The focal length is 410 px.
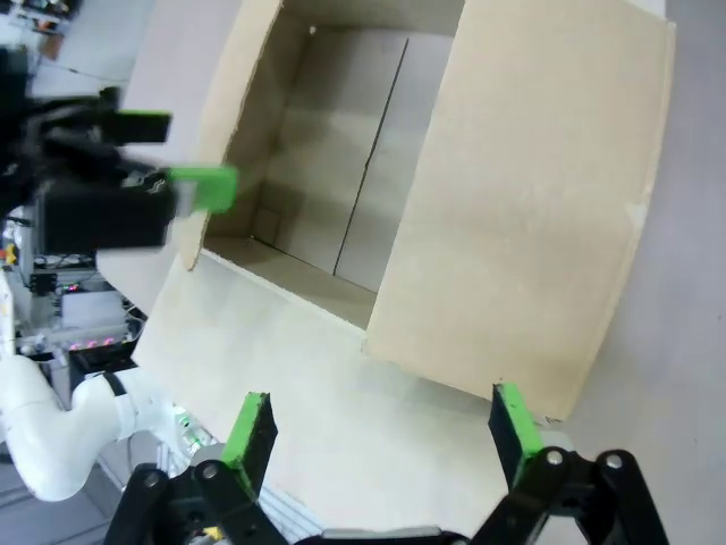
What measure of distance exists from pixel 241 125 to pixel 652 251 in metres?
0.385

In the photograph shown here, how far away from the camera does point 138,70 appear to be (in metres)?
0.581

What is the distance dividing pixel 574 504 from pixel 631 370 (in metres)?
0.239

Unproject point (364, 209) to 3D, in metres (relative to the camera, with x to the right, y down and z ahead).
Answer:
(0.001, -0.067, 0.374)

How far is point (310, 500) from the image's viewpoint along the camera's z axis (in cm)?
26.0

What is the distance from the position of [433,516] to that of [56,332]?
2266 mm

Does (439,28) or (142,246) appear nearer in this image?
(142,246)

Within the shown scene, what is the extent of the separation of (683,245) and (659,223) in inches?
1.04

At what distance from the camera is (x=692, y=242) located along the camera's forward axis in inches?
9.40

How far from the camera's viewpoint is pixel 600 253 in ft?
0.607

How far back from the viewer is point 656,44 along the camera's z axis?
15.7cm

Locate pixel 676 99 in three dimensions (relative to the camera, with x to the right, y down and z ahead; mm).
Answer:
(248, -145, 232)

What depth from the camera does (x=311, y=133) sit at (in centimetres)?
39.8

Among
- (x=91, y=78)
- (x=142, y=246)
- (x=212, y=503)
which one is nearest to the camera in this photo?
(x=212, y=503)

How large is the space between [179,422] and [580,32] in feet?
2.457

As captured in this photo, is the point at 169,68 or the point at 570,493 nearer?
the point at 570,493

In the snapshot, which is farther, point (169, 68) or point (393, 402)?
point (169, 68)

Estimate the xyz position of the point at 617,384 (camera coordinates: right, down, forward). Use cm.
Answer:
(20.1, 8.0, 27.4)

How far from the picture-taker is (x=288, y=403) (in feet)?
0.927

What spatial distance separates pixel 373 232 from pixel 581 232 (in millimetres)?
212

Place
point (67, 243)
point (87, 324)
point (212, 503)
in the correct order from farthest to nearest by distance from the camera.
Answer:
point (87, 324)
point (67, 243)
point (212, 503)

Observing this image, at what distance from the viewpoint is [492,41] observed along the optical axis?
0.180m

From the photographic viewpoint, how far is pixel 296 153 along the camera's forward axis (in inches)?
16.12
